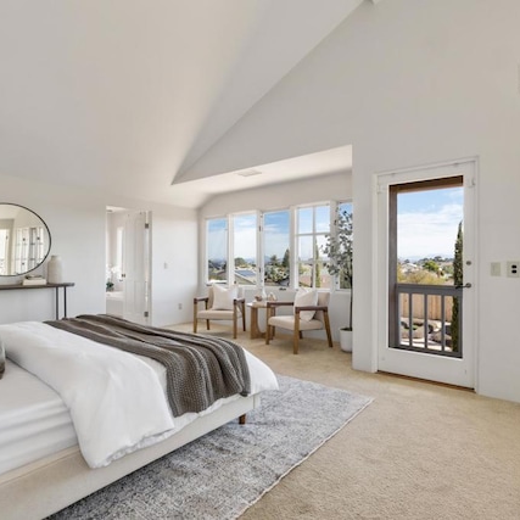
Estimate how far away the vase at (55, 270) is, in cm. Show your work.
Edge pixels: (54, 254), (54, 283)
True span ≈ 38.2 cm
Span in the image = 283 − 254 = 29 px
Focal length ≈ 360 px
Distance = focal length × true span ÷ span in the image = 360 × 38.2 ÷ 29 = 474.2 cm
